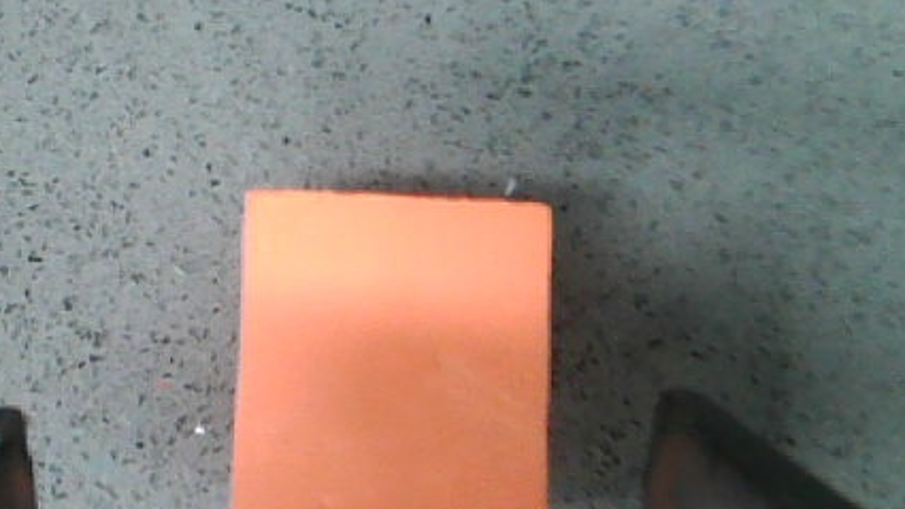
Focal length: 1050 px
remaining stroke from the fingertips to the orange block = 7.8 cm.
